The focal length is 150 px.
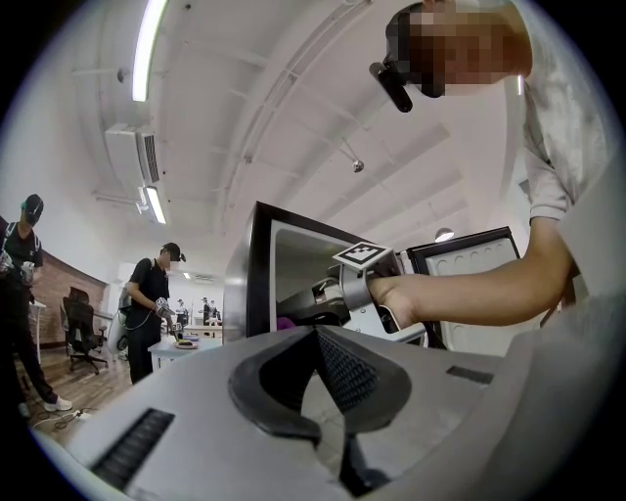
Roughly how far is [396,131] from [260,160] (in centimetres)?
264.7

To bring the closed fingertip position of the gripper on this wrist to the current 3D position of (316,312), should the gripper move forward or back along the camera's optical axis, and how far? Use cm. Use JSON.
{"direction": "forward", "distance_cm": 5.8}

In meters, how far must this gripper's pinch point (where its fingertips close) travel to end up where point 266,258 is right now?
0.091

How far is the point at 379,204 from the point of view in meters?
3.882

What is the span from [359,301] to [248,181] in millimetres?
3504

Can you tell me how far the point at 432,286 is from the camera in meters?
0.132

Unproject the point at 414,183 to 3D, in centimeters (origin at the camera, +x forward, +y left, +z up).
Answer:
(314.2, -255.0, 169.4)

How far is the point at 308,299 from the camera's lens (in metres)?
0.177

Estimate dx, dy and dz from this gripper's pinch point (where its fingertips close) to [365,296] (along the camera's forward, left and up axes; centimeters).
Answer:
(3.5, -4.5, 0.5)

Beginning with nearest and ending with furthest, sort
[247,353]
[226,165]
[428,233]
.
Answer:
[247,353] → [226,165] → [428,233]

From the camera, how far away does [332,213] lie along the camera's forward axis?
4241mm

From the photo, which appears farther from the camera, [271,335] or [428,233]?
[428,233]

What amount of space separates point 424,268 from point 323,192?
3.450 meters

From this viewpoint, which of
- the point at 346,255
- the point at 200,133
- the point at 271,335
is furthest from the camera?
the point at 200,133

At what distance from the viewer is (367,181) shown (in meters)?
3.203

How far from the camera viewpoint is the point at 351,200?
3768mm

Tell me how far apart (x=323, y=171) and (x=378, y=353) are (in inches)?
131.56

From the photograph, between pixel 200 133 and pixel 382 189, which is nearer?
pixel 200 133

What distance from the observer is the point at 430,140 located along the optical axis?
83.47 inches

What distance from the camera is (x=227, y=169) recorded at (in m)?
2.472

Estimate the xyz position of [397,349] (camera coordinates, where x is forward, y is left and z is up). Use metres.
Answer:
(0.065, -0.045, -0.054)

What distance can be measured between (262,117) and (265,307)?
8.784 ft

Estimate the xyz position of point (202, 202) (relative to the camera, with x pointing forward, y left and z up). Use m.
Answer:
(3.074, 2.751, 1.196)

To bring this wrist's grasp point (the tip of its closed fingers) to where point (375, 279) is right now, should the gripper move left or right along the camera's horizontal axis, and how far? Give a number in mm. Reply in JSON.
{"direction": "right", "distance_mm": 68}

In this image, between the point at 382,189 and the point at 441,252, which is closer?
the point at 441,252

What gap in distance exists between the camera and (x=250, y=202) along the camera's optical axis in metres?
3.502

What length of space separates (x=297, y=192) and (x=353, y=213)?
6.008ft
